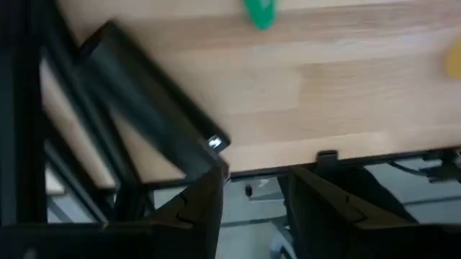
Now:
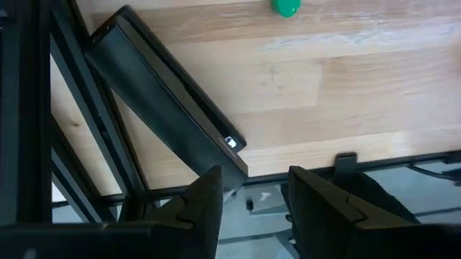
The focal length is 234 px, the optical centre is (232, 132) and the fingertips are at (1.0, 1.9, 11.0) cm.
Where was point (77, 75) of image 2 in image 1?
[70, 84]
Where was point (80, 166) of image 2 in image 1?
[77, 162]
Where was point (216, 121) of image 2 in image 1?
[200, 124]
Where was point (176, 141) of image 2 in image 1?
[163, 144]
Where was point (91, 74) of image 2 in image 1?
[83, 84]
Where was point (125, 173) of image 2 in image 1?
[119, 168]
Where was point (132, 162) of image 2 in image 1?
[125, 159]
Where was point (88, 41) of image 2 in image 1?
[78, 52]
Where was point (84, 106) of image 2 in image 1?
[79, 110]
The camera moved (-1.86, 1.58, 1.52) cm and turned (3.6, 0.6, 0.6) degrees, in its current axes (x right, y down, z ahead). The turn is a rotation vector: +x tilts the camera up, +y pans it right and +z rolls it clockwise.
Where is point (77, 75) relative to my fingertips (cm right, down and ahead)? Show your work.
Match in image 1: (70, 84)
Lens distortion: small
Corrected for the turn = (70, 84) rotated by (-3.6, -0.6, -0.6) degrees = (68, 101)
Parallax in y = 101 - 75 = 26 px
Pixels from centre = 101 - 132 = -31 px
Depth = (focal length * move down - pixels from centre * move ahead) / parallax = (234 * 1.58 - (-31) * 1.52) / 26 = (369.72 - (-47.12)) / 26 = 416.84 / 26 = 16.0 cm
Right of the camera = (x - centre x) * depth / focal length = (77 - 232) * 16.0 / 234 = -10.6 cm
Down from the camera = (y - centre y) * depth / focal length = (75 - 132) * 16.0 / 234 = -3.9 cm
Offset = (right, down, depth) - fingertips = (-10.6, -3.9, 16.0) - (1.0, 1.9, 11.0) = (-11.6, -5.8, 5.0) cm
Between the fingers? no
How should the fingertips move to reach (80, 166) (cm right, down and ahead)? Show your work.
Match in image 1: (77, 162)
Lens distortion: small
Corrected for the turn = (77, 162) rotated by (-3.6, -0.6, -0.6) degrees = (72, 179)
Parallax in y = 179 - 166 = 13 px
Pixels from centre = 179 - 132 = 47 px
Depth = (focal length * move down - pixels from centre * move ahead) / parallax = (234 * 1.58 - 47 * 1.52) / 13 = (369.72 - 71.44) / 13 = 298.28 / 13 = 22.9 cm
Right of the camera: about -15.0 cm
Down from the camera: about 3.4 cm
Offset = (right, down, depth) - fingertips = (-15.0, 3.4, 22.9) - (1.0, 1.9, 11.0) = (-16.0, 1.5, 11.9) cm
Between the fingers? no
